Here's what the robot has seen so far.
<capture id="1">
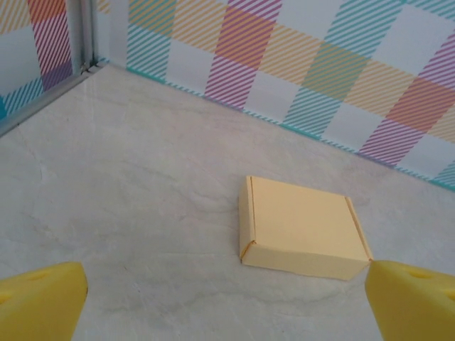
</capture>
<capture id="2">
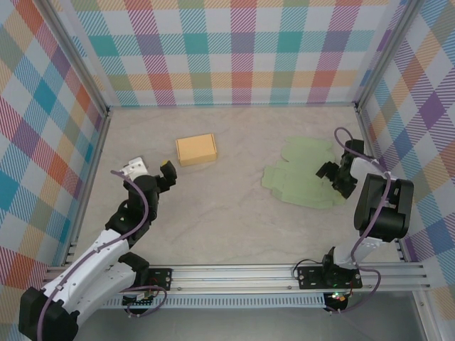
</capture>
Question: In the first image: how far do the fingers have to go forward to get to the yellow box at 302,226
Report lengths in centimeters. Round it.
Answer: approx. 20 cm

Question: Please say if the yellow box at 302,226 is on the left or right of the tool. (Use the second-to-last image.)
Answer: right

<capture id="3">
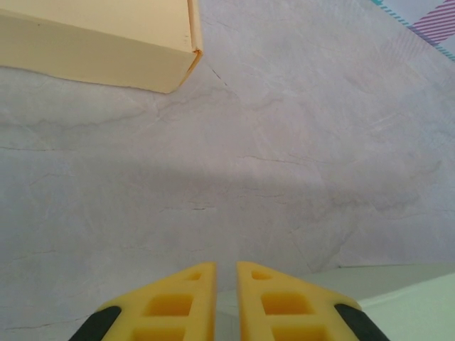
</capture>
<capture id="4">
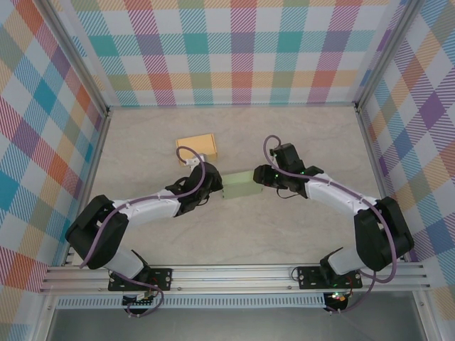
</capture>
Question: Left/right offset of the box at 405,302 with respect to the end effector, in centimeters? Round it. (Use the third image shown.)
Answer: right by 7 cm

